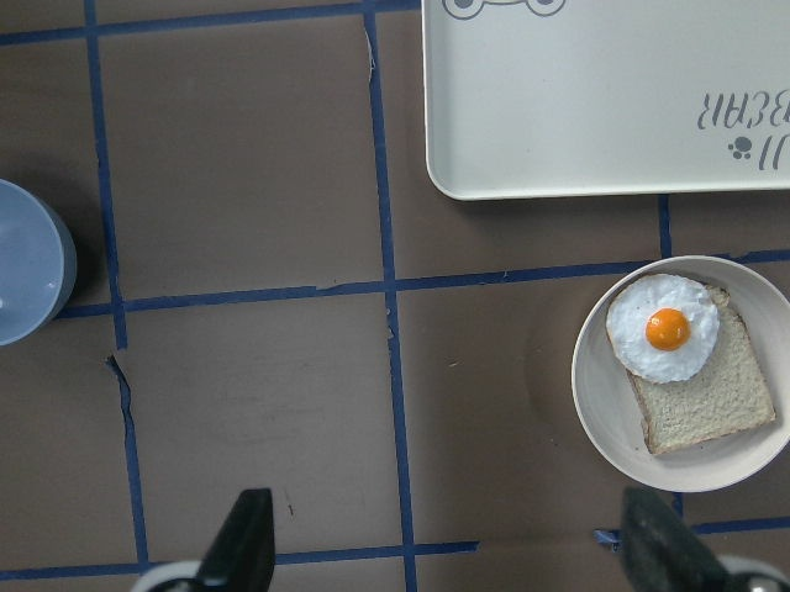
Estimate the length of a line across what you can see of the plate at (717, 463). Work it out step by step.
Physical span ≈ 19.6 cm
Edges: (680, 257), (680, 491)
Apparent span = 491 − 257 = 234 px
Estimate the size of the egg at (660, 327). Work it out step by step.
Physical span ≈ 9.1 cm
Edges: (608, 335), (718, 320)
Apparent span = √((718 − 608)² + (335 − 320)²) = 111 px
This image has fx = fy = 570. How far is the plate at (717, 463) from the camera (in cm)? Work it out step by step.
Distance = focal length × physical span ÷ apparent span = 570 × 19.6 ÷ 234 = 47.7 cm
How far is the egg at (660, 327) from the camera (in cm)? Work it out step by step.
Distance = focal length × physical span ÷ apparent span = 570 × 9.1 ÷ 111 = 46.7 cm
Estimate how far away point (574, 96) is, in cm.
48.5
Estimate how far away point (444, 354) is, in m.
0.500
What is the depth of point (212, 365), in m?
0.503
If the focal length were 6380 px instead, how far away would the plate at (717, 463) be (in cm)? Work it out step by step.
Distance = focal length × physical span ÷ apparent span = 6380 × 19.6 ÷ 234 = 534.4 cm
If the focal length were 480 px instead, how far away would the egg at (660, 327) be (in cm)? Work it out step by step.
Distance = focal length × physical span ÷ apparent span = 480 × 9.1 ÷ 111 = 39.4 cm
